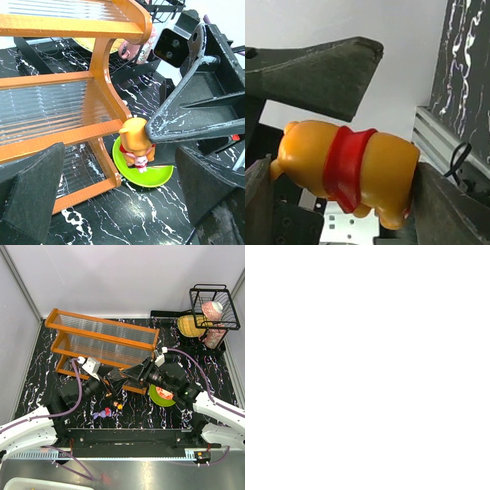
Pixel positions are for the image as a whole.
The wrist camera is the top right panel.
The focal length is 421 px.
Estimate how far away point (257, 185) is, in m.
0.11
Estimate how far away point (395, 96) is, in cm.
77.5
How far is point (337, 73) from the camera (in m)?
0.19
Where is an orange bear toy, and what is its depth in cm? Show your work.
Position in the image: (346, 164)
Endpoints: (335, 200), (359, 132)
Apparent size = √((359 − 335)² + (200 − 132)²) = 72 px
Physical size ≈ 2.3 cm
Depth = focal length × physical size / apparent size = 421 × 2.3 / 72 = 13.4 cm
